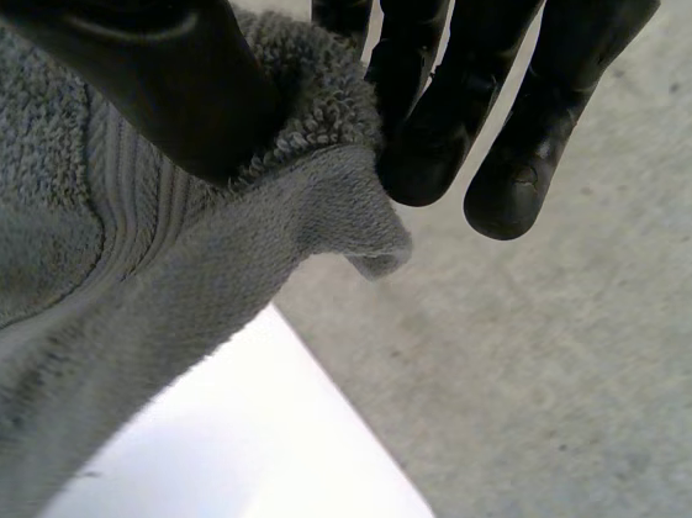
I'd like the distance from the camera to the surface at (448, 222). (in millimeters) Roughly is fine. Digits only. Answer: 669
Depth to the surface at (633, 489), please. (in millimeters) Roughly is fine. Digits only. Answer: 630
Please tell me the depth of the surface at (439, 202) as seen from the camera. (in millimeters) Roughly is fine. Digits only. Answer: 670
